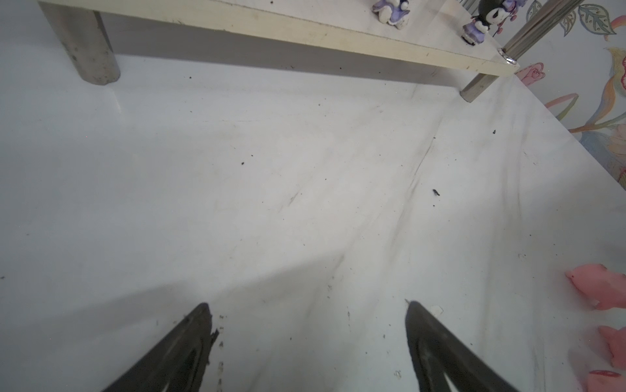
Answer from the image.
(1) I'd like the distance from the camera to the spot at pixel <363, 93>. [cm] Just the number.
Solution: 25.9
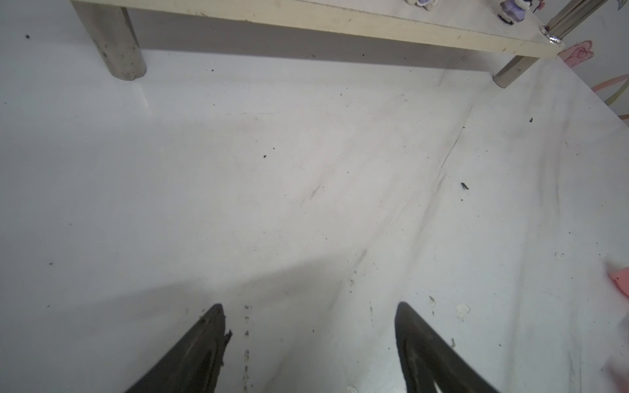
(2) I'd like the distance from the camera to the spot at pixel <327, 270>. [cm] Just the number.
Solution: 13.8
